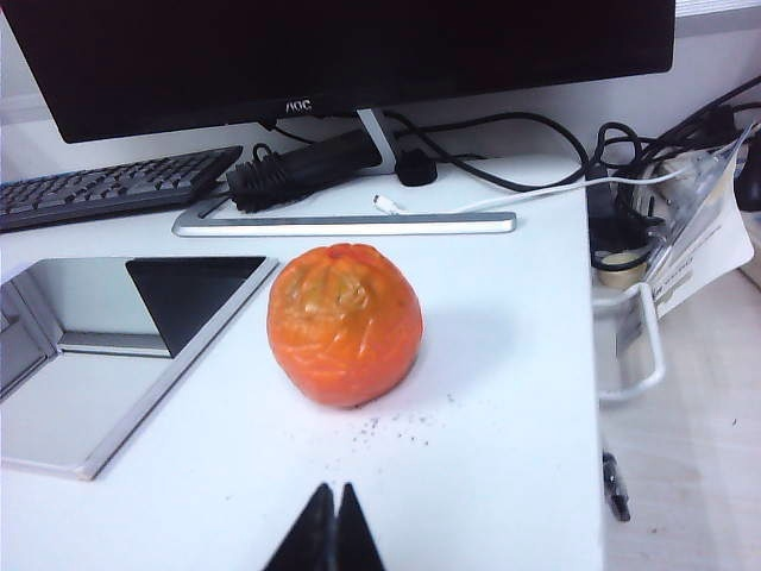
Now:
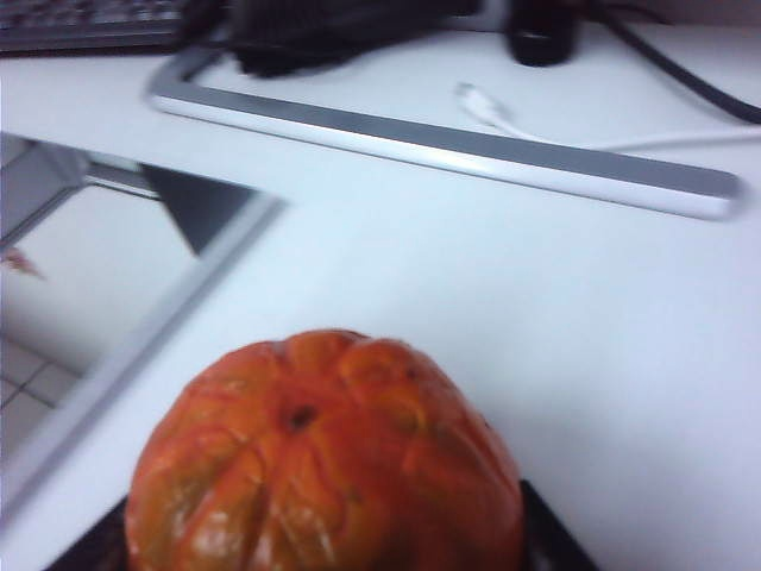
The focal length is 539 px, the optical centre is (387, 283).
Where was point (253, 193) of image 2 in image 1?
[264, 258]
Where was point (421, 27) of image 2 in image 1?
[346, 175]
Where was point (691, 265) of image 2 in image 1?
[495, 250]
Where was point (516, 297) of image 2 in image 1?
[415, 275]
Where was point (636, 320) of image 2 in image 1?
[471, 272]
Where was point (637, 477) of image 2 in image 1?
[473, 318]
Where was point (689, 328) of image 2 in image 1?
[494, 270]
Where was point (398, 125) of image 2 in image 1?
[342, 218]
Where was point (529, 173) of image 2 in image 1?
[416, 227]
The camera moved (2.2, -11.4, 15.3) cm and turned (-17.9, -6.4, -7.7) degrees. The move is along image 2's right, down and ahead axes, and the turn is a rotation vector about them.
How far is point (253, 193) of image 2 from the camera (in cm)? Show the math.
Same point in image 1: (264, 258)
Lens distortion: small
Without the rotation = (264, 258) rotated by (17.9, 6.4, 7.7) degrees = (336, 70)
Parallax in y = 70 - 193 = -123 px
Pixels from centre = 70 - 283 = -213 px
Depth = (focal length * move down - pixels from centre * move ahead) / parallax = (539 * (-11.4) - (-213) * 15.3) / (-123) = (-6144.6 - (-3258.9)) / (-123) = -2885.7 / (-123) = 23.5 cm
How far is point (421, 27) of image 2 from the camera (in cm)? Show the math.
Same point in image 1: (346, 175)
Lens distortion: small
Without the rotation = (346, 175) rotated by (17.9, 6.4, 7.7) degrees = (434, -19)
Parallax in y = -19 - 27 = -46 px
Pixels from centre = -19 - 283 = -302 px
Depth = (focal length * move down - pixels from centre * move ahead) / parallax = (539 * (-11.4) - (-302) * 15.3) / (-46) = (-6144.6 - (-4620.6)) / (-46) = -1524 / (-46) = 33.1 cm
